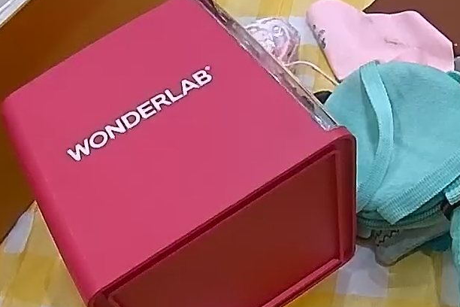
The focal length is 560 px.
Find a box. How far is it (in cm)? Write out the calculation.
Location: (194, 183)
Edge pixels: (62, 256), (311, 94)
Size in pixels = √((311 − 62)² + (256 − 94)²) = 297 px
Physical size ≈ 11.4 cm
Depth = focal length × physical size ÷ size in pixels = 560 × 11.4 ÷ 297 = 21.5 cm
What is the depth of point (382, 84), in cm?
28.9
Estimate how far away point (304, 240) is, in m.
0.26
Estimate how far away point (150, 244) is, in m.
0.20
